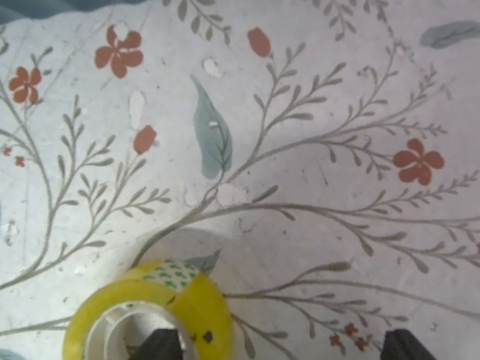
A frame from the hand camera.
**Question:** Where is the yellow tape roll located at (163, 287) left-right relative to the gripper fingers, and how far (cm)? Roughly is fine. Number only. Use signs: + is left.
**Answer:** +4

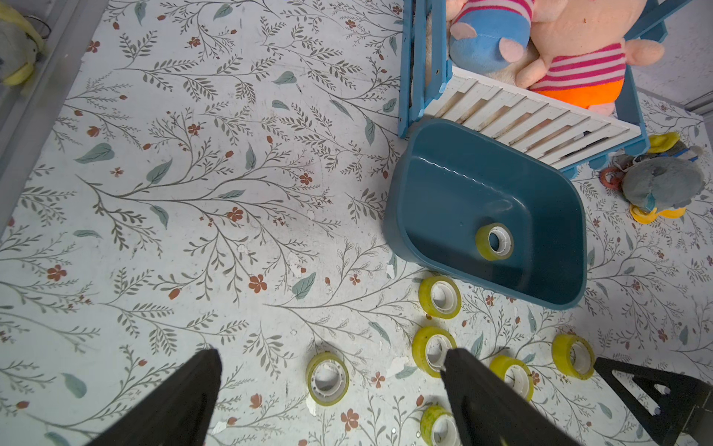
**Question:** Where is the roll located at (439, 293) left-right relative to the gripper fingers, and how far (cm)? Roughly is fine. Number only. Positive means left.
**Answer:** -13

